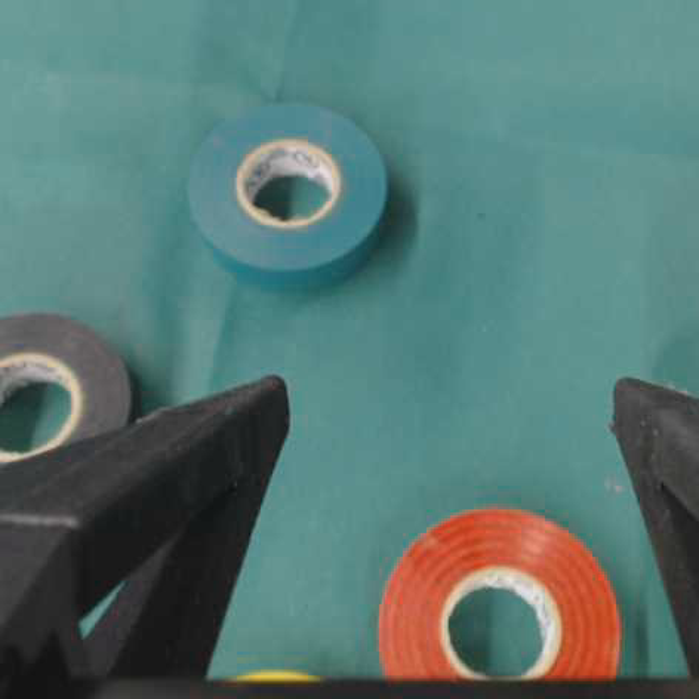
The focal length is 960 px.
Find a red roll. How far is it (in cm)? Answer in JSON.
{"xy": [508, 550], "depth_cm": 29.3}
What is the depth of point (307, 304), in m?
0.33
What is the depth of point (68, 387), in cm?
30.4
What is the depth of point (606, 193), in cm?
36.3
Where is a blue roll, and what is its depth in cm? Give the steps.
Position in the image: (285, 139)
Opposite edges: (188, 194), (385, 194)
Span in pixels = 385 − 188 = 197 px
Actual span ≈ 6.7 cm
Depth = focal length × actual span / span in pixels = 960 × 6.7 / 197 = 32.6 cm
